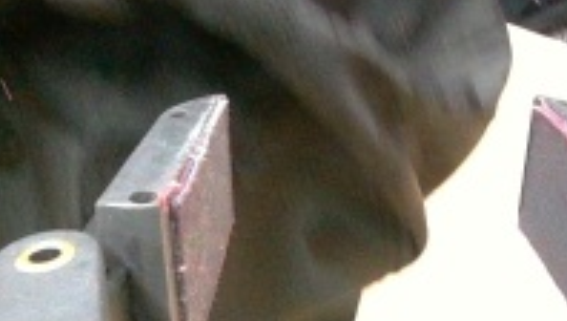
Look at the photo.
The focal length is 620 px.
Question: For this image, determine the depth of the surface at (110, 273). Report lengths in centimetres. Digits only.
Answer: 7.4

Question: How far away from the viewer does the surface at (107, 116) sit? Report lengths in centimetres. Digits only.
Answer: 16.7

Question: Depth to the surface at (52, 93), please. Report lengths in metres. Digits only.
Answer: 0.168

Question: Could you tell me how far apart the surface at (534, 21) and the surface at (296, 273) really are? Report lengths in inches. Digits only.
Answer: 63.0

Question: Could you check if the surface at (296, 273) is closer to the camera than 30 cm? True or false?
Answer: true

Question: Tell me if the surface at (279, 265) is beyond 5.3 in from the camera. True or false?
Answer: true

